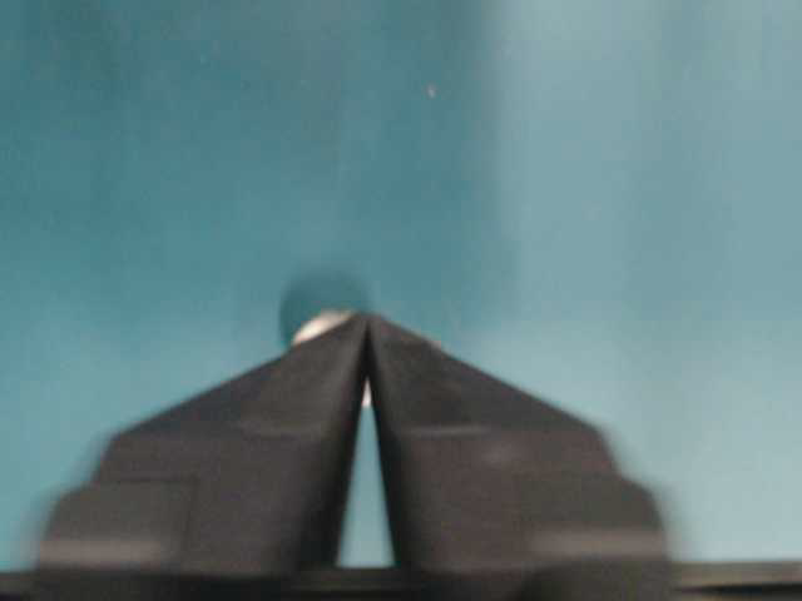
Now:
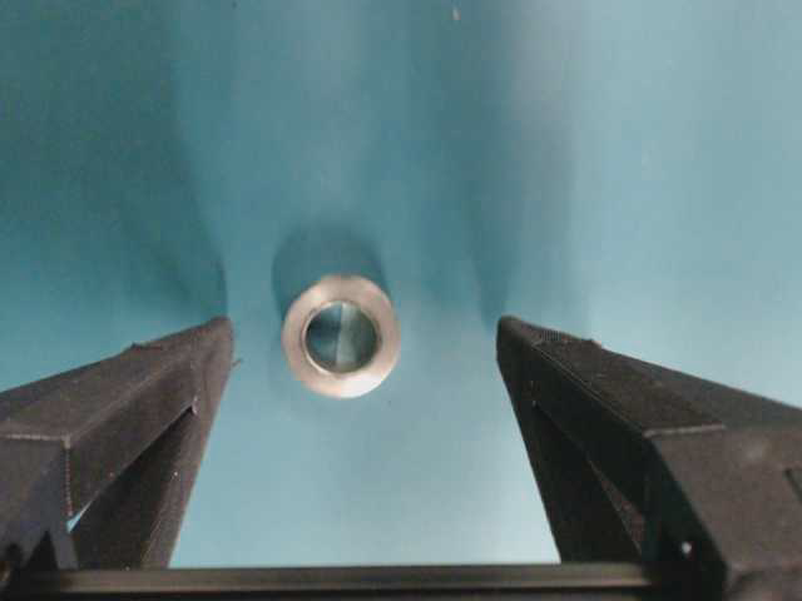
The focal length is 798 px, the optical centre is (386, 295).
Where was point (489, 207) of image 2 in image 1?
[461, 253]
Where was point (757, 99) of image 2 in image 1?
[683, 162]
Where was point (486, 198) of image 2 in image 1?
[458, 246]
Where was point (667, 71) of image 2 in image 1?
[606, 140]
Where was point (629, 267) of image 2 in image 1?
[580, 302]
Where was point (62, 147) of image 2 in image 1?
[105, 207]
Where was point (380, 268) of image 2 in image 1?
[370, 305]
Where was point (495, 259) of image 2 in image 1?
[467, 297]
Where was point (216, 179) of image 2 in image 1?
[233, 233]
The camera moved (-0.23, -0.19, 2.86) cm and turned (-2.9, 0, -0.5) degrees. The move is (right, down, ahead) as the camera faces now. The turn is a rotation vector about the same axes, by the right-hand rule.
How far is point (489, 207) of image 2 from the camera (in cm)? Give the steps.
Match in image 1: (461, 253)
Lens distortion: small
Corrected for the turn = (461, 253) rotated by (2.9, 0, 0.5) degrees = (462, 213)
Disparity in x = 462 − 489 = -27 px
Pixels from centre = 462 − 386 = 76 px
Depth = (focal length × move right − pixels from centre × move ahead) / disparity = (798 × (-0.23) − 76 × 2.86) / (-27) = (-183.54 − 217.36) / (-27) = -400.9 / (-27) = 14.8 cm
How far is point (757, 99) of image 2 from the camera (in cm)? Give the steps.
Match in image 1: (683, 162)
Lens distortion: small
Corrected for the turn = (683, 162) rotated by (2.9, 0, 0.5) degrees = (687, 123)
Disparity in x = 687 − 757 = -70 px
Pixels from centre = 687 − 386 = 301 px
Depth = (focal length × move right − pixels from centre × move ahead) / disparity = (798 × (-0.23) − 301 × 2.86) / (-70) = (-183.54 − 860.86) / (-70) = -1044.4 / (-70) = 14.9 cm
